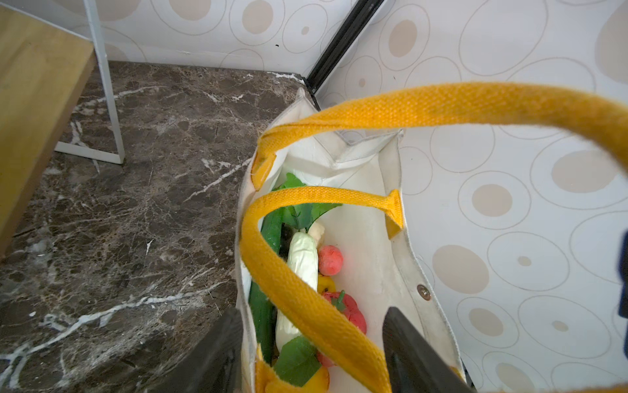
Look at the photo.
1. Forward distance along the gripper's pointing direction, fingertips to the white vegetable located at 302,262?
about 138 mm
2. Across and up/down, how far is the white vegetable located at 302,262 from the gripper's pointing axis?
left 8 mm; down 93 mm
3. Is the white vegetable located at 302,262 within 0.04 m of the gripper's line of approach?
no
